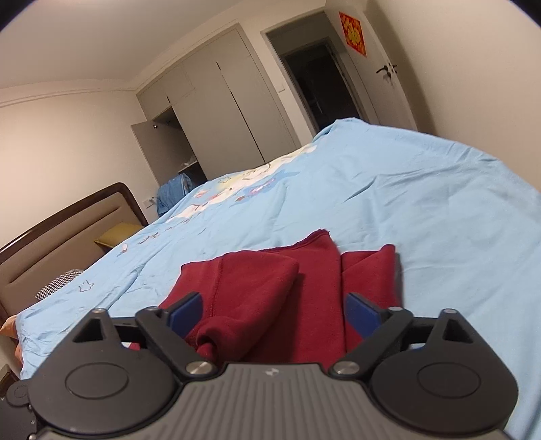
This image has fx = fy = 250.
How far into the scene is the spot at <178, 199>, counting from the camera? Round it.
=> 9ft
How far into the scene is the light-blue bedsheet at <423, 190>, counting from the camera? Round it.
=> 1ft
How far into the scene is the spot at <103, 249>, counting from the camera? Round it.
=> 6ft
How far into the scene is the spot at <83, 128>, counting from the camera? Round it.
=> 6ft
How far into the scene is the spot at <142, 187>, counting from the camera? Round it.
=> 9ft
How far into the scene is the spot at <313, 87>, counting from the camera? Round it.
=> 13ft
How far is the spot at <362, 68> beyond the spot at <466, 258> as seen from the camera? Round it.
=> 7ft
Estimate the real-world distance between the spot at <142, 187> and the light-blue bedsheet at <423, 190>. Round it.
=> 10ft
